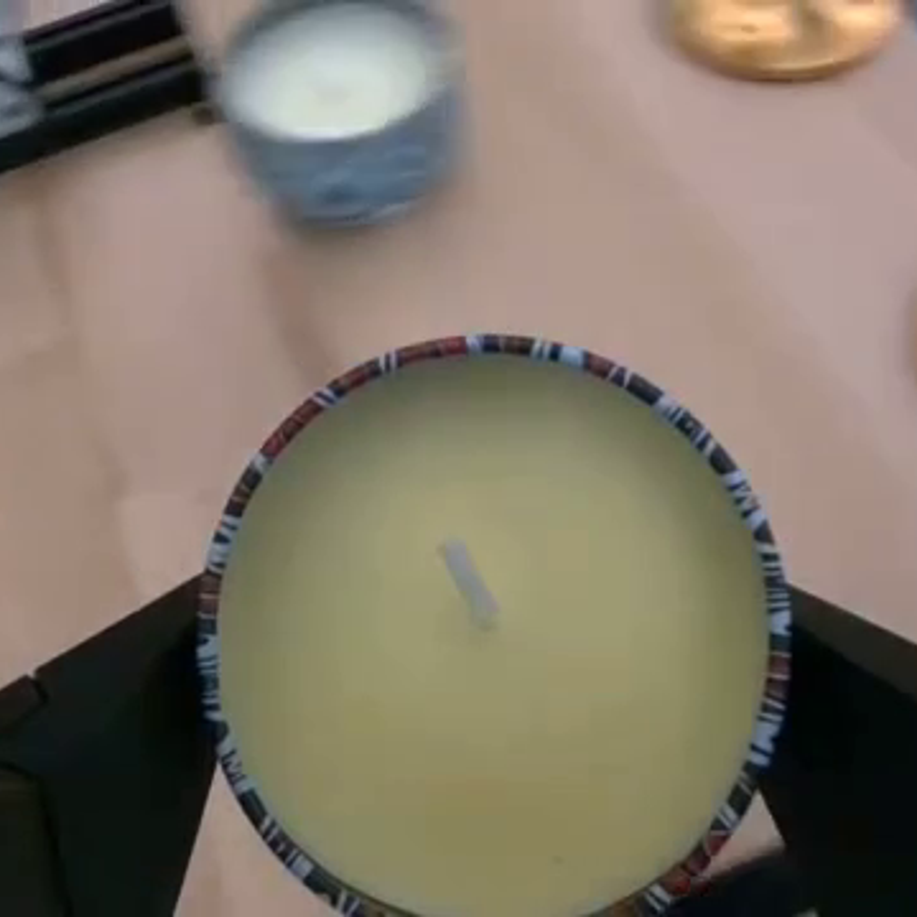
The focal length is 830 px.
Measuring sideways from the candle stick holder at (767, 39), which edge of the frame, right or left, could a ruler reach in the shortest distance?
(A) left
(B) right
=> B
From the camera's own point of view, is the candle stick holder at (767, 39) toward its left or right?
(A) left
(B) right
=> B
